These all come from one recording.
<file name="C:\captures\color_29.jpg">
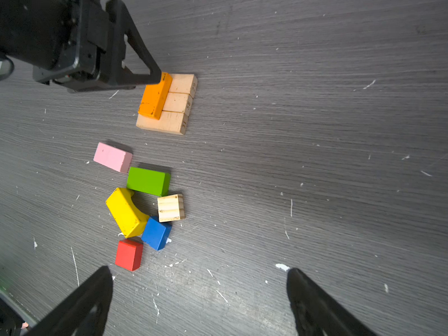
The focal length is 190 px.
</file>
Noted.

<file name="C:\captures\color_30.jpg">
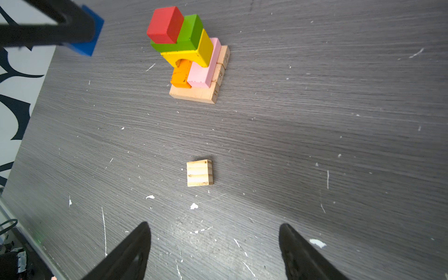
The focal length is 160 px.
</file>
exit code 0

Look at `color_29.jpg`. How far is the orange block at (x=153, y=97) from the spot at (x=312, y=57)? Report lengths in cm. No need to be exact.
about 19 cm
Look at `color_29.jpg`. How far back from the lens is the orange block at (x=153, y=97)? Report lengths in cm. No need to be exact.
about 24 cm
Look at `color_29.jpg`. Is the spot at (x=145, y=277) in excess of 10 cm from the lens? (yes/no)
yes
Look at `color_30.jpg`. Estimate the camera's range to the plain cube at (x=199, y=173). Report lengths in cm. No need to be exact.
about 19 cm
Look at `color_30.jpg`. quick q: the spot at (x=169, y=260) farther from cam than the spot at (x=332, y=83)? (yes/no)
yes
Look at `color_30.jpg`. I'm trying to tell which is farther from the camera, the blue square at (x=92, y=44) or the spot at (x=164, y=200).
the spot at (x=164, y=200)
